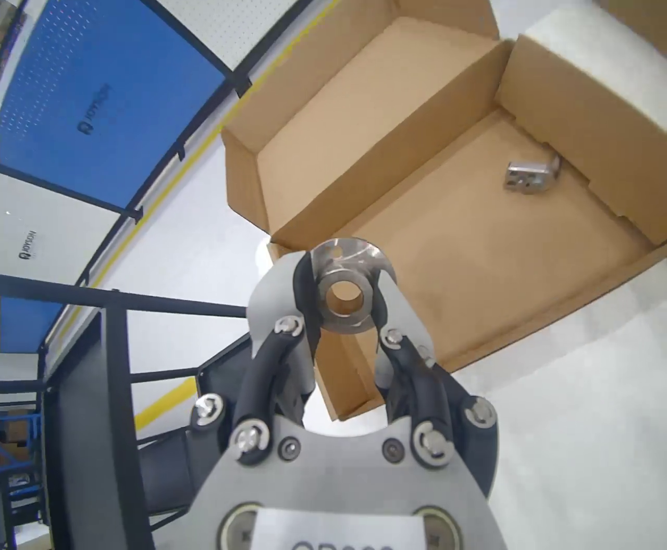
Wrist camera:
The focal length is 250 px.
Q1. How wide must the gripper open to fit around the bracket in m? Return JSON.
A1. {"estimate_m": 0.029}

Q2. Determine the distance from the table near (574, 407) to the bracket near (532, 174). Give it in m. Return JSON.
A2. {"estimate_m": 0.201}

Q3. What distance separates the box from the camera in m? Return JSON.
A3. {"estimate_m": 0.245}

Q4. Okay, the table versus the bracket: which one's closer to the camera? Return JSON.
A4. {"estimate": "table"}

